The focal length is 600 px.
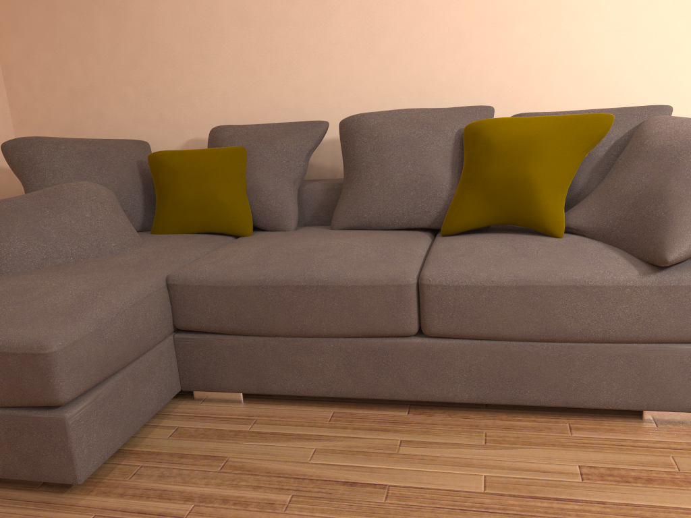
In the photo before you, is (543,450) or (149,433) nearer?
(543,450)

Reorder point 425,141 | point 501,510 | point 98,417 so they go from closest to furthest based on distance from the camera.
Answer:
point 501,510
point 98,417
point 425,141

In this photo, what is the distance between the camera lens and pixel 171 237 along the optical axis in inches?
117

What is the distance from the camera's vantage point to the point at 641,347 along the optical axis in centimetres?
200

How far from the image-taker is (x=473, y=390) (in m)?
2.18

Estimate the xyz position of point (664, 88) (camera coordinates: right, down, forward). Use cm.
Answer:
(164, -88, 307)

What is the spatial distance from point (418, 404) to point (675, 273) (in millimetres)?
1018

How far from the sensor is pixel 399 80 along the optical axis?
11.0 feet

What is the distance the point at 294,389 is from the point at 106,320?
2.48 feet

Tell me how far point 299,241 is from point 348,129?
71 cm

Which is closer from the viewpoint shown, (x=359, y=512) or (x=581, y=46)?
(x=359, y=512)

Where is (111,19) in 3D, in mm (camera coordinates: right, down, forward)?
(-1433, -1466, 3656)

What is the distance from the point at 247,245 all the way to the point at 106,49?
192 centimetres

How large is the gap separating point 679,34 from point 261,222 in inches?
90.7

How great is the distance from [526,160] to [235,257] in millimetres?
1250

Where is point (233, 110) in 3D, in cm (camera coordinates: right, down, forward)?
(-68, -90, 363)

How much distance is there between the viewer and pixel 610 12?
3039mm

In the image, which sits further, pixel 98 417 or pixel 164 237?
pixel 164 237

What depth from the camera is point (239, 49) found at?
3523 mm

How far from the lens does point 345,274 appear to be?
219 centimetres

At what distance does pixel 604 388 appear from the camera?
6.78ft

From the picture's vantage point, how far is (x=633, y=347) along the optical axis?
2.01 m

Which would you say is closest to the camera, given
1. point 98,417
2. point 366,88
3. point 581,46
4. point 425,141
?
point 98,417
